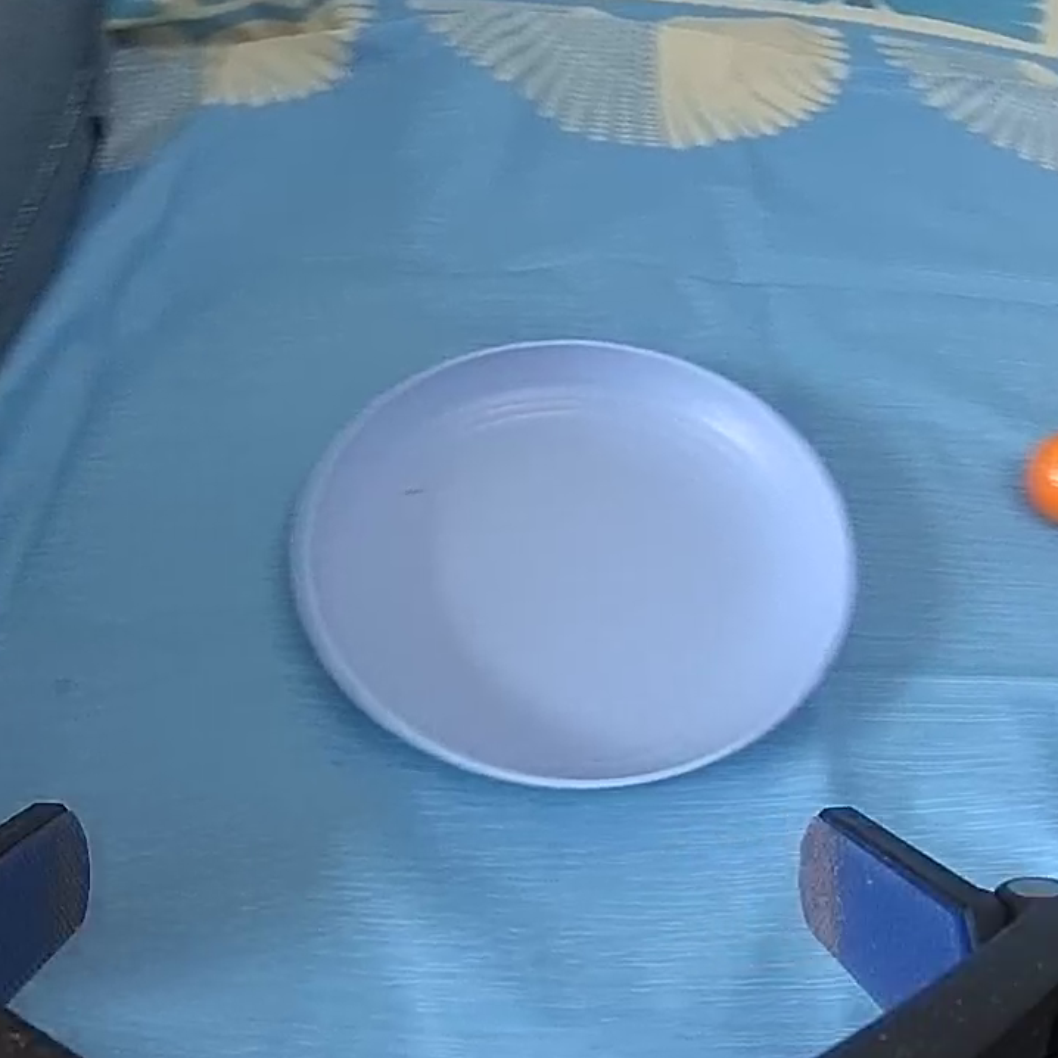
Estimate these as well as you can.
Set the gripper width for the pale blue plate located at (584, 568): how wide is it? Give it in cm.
19.8
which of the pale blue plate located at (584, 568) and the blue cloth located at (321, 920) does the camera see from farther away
pale blue plate
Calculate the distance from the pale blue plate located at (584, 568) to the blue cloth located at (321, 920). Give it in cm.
15.7
